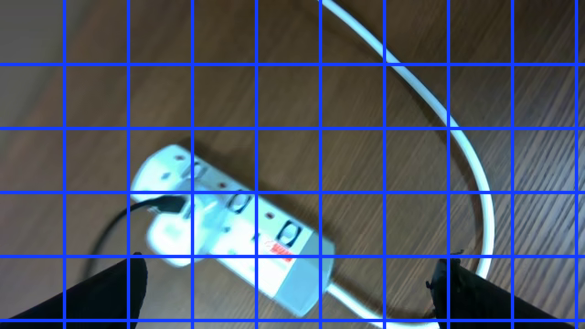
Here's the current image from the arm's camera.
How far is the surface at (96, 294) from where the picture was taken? About 0.071 meters.
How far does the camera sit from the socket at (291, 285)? The camera is 0.247 meters from the socket at (291, 285).
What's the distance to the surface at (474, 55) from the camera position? Depth: 0.269 meters.
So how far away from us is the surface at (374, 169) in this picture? Looks like 0.272 meters.
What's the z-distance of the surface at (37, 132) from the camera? 0.364 meters, roughly.
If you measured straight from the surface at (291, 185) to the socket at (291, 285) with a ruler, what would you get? About 0.090 meters.
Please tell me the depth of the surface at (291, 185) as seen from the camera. It's roughly 0.286 meters from the lens.
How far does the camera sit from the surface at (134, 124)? About 0.336 meters.
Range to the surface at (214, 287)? About 0.285 meters.
